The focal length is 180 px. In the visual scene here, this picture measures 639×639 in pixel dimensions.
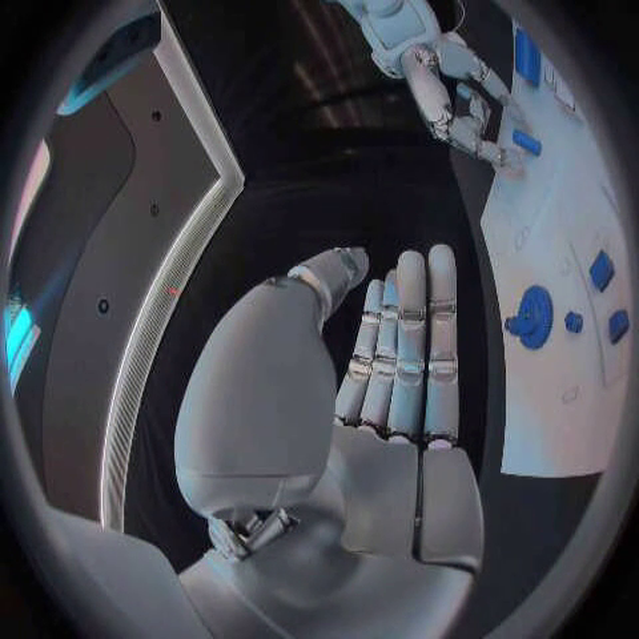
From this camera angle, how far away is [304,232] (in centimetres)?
97.4

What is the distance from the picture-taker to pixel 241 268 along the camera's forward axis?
1.032 metres

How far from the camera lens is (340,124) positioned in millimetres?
984

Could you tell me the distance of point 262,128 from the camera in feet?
3.895

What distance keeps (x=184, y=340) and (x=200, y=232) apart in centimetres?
78.4

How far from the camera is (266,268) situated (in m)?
0.959

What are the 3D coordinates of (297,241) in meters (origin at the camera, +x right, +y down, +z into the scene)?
(-0.131, -0.349, 0.962)

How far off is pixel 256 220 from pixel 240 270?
0.376 metres

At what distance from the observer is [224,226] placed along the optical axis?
1.318 meters

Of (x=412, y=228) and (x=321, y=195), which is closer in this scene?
(x=412, y=228)

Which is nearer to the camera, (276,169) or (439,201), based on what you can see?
(439,201)

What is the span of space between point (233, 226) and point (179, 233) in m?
0.507

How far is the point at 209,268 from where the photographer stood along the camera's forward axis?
1.150 meters

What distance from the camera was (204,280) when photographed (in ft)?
3.667

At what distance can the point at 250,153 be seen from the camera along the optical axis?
4.623ft

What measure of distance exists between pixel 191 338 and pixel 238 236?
26.11 inches

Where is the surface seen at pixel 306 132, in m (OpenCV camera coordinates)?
(-0.112, -1.184, 1.121)

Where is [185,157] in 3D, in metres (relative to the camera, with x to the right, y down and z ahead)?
(-1.166, -1.120, 1.038)

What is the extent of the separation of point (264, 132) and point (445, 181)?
146.9 centimetres

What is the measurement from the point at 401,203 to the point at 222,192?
5.175ft
